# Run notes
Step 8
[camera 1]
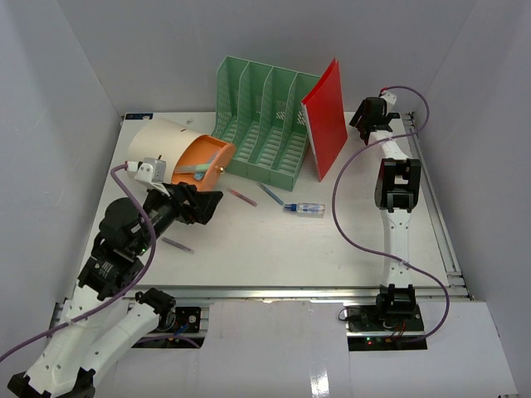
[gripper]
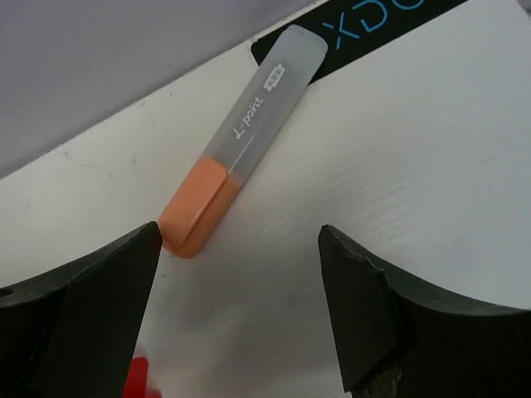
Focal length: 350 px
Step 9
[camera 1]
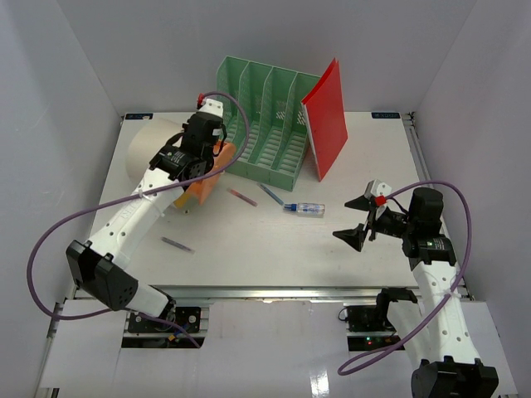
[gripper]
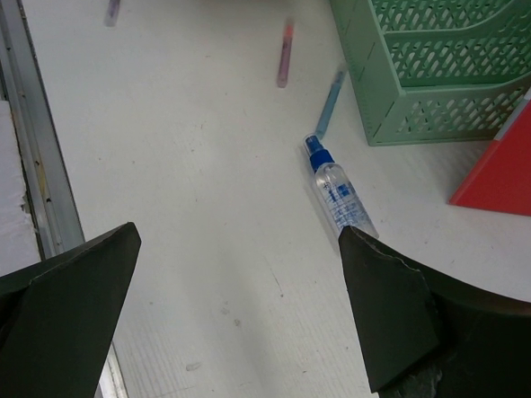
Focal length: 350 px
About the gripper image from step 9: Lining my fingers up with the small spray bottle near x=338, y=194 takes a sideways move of 9.0cm right.
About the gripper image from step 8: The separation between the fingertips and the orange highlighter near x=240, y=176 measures 2.8cm.
